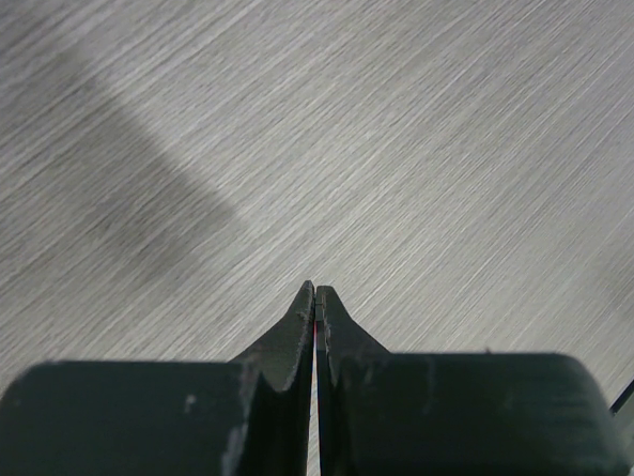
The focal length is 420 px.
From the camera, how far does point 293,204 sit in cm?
21.0

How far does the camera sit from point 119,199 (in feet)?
0.576

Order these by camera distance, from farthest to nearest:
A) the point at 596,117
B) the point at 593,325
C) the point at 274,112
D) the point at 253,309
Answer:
1. the point at 593,325
2. the point at 596,117
3. the point at 253,309
4. the point at 274,112

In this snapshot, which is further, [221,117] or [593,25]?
[593,25]

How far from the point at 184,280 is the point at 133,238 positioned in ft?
0.099

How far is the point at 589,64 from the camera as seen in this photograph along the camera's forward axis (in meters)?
0.280

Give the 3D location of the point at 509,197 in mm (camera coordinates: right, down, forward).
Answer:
(129, -27, 278)

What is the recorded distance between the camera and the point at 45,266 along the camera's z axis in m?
0.170

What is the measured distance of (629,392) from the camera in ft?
1.438

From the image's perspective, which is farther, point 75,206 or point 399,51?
point 399,51

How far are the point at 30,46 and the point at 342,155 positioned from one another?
0.442 feet

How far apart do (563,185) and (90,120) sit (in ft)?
0.989

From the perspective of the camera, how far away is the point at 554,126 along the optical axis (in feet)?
0.920

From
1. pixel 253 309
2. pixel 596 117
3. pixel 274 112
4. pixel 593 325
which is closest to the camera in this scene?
pixel 274 112

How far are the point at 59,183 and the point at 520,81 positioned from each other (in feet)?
0.840

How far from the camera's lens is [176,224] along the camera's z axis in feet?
0.618

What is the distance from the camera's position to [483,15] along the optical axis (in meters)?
0.231

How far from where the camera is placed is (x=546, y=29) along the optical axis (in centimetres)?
25.5

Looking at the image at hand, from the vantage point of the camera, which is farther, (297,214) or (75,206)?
(297,214)

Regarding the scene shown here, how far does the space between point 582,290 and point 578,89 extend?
0.167 m

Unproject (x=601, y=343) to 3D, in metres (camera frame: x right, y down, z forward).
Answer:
(0.268, 0.100, 0.385)

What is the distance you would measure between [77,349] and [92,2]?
0.457ft

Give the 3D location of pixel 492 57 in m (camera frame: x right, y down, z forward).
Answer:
(0.103, -0.106, 0.241)
